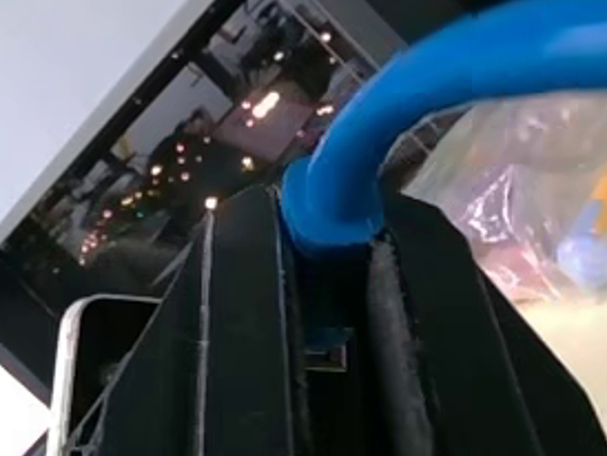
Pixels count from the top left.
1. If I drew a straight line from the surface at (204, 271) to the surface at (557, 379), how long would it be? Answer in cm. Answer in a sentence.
The segment joining the surface at (204, 271) and the surface at (557, 379) has a length of 2.9 cm.
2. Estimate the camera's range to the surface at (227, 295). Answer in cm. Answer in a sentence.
The camera sees the surface at (227, 295) at a depth of 7.1 cm.
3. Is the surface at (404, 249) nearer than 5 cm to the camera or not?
Nope.
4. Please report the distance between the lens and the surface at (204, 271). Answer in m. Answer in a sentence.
The surface at (204, 271) appears at a camera distance of 0.074 m.
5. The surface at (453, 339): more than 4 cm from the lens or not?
Yep.
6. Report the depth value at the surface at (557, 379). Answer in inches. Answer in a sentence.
In camera coordinates, the surface at (557, 379) has a depth of 2.7 in.
